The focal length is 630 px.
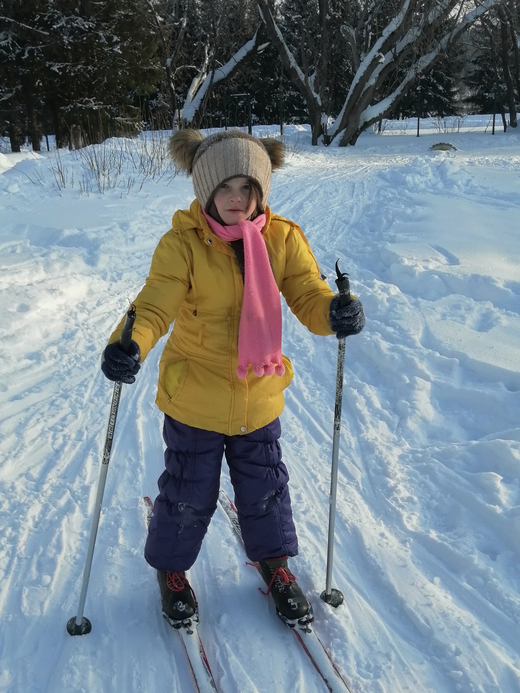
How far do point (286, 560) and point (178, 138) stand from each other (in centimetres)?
174

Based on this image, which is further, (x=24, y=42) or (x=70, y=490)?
(x=24, y=42)

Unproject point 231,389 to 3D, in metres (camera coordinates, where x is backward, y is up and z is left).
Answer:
(-2.36, -0.16, 0.11)

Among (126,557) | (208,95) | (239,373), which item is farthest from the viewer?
(208,95)

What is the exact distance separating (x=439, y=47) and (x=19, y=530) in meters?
22.1

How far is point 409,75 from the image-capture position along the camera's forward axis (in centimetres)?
2174

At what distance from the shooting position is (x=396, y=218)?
27.7ft

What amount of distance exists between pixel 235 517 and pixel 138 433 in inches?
40.2

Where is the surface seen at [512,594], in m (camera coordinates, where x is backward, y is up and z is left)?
(-2.48, -0.98, -0.99)

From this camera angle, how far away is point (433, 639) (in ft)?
7.44

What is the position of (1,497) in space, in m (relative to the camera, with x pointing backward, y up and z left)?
(-3.05, -0.76, 1.31)

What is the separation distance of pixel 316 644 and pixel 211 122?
29.7m

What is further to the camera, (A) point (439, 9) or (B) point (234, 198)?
(A) point (439, 9)

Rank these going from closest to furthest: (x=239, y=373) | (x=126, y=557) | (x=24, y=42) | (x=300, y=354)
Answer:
(x=239, y=373) < (x=126, y=557) < (x=300, y=354) < (x=24, y=42)

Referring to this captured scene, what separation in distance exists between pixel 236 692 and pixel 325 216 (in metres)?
7.95

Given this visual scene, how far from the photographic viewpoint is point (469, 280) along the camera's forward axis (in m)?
5.91

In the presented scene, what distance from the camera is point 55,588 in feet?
8.14

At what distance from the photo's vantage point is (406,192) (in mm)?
10073

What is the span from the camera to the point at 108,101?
20189 mm

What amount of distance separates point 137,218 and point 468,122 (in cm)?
3439

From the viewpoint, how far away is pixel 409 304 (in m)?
5.53

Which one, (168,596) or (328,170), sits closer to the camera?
(168,596)

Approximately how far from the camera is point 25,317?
16.9 ft
